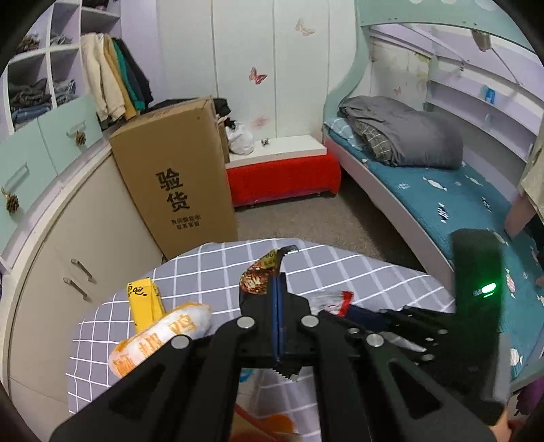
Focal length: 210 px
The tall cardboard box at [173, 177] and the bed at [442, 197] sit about 133.0 cm from each other.
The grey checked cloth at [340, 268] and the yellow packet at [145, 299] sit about 25.6 cm from each other.
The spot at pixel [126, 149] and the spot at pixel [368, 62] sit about 171.2 cm from each other.
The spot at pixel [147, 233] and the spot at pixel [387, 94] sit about 203.7 cm from each other.
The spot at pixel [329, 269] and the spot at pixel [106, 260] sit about 74.9 cm from each other.
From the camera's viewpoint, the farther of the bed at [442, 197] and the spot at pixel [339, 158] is the spot at pixel [339, 158].
